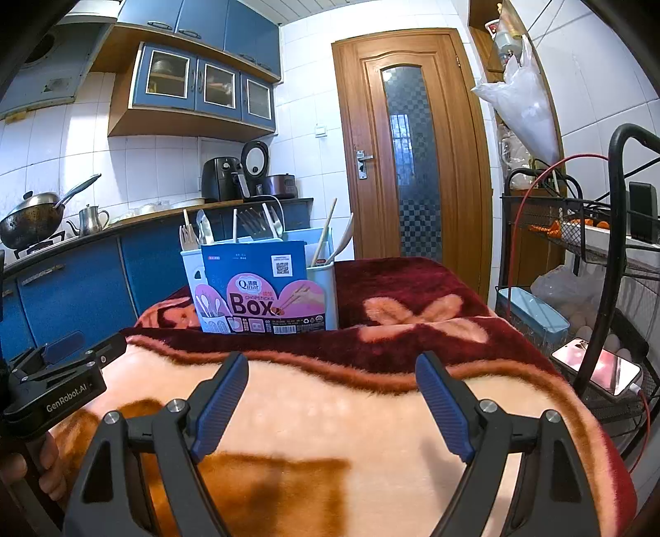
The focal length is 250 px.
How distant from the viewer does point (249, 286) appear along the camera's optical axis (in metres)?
0.262

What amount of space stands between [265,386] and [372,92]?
1627mm

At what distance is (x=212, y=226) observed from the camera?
2.975ft

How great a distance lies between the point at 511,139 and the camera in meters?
0.808

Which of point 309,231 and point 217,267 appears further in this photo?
point 309,231

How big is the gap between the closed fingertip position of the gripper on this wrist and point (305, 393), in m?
0.076

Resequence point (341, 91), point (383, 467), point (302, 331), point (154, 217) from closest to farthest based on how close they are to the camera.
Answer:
point (383, 467) → point (302, 331) → point (154, 217) → point (341, 91)

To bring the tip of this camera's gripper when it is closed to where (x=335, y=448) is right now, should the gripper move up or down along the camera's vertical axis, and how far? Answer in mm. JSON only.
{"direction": "down", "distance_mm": 63}

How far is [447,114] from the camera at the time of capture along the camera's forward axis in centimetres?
108.4

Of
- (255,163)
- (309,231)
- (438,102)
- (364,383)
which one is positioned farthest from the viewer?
(255,163)

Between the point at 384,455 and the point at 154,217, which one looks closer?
the point at 384,455

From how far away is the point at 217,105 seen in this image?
3.290 feet

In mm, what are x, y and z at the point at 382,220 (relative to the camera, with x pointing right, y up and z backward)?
(309, 395, -1455)

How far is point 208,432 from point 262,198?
54.29 inches

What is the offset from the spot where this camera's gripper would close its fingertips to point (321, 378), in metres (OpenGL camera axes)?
(-0.009, -0.040, -0.073)

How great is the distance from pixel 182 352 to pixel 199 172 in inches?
57.80

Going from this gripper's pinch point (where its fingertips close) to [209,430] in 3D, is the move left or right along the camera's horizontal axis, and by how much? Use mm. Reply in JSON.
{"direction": "left", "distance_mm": 41}

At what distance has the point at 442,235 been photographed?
53.23 inches

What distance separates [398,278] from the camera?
431 millimetres

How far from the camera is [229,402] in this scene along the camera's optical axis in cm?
8.6

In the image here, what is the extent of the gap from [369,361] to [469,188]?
4.521 ft

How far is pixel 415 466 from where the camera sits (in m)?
0.111

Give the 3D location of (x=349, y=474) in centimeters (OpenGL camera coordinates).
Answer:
(1.0, -10.4, -11.3)

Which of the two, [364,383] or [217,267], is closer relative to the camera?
[364,383]

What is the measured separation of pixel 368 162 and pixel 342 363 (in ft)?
4.624

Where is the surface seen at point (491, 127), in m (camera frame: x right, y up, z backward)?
(0.910, 0.904, -1.005)

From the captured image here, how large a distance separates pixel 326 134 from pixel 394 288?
1.418 meters
